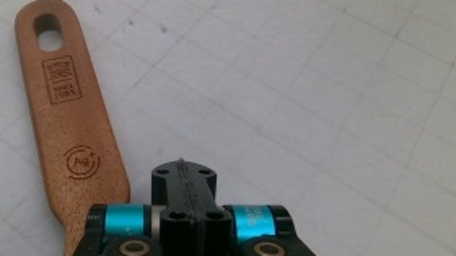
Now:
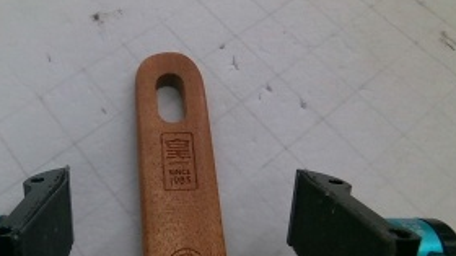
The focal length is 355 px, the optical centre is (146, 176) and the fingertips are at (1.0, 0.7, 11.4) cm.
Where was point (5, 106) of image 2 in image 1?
out of view
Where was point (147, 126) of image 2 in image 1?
[28, 58]
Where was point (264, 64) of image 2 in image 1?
[123, 4]
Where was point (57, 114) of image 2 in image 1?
out of view
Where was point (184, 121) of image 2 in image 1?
[63, 48]
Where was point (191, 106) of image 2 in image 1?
[67, 35]
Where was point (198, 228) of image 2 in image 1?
[87, 127]
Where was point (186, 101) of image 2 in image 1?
[62, 33]
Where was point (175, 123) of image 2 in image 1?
[54, 51]
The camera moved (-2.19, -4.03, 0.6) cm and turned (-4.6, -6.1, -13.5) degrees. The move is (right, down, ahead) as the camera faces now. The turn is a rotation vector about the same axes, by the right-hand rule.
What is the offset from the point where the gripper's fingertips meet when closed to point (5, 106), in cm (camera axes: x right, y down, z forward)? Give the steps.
Same point in image 1: out of view, so can't triangulate
Depth by eye: about 13.0 cm
Right of the camera = (x - centre x) * depth / focal length = (5 - 146) * 13.0 / 355 = -5.2 cm
Down from the camera = (y - centre y) * depth / focal length = (106 - 176) * 13.0 / 355 = -2.6 cm
From the fingertips = (right, down, depth) - fingertips = (-5.2, -2.6, 13.0) - (1.0, 0.7, 11.4) = (-6.2, -3.3, 1.6) cm
If I closed now, would that point be between the fingertips? no
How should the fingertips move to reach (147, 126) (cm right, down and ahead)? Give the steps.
Same point in image 1: (28, 58)
Lens distortion: small
Corrected for the turn = (28, 58) rotated by (4.6, 6.1, 13.5) degrees = (99, 9)
Parallax in y = 9 - 126 = -117 px
Pixels from centre = 9 - 176 = -167 px
Depth = (focal length * move down - pixels from centre * move ahead) / parallax = (355 * (-4.03) - (-167) * 0.6) / (-117) = (-1430.65 - (-100.2)) / (-117) = -1330.45 / (-117) = 11.4 cm
Right of the camera = (x - centre x) * depth / focal length = (147 - 146) * 11.4 / 355 = 0.0 cm
Down from the camera = (y - centre y) * depth / focal length = (126 - 176) * 11.4 / 355 = -1.6 cm
From the fingertips = (right, down, depth) - fingertips = (0.0, -1.6, 11.4) - (1.0, 0.7, 11.4) = (-1.0, -2.3, 0.0) cm
If I closed now, would that point be between the fingertips? no
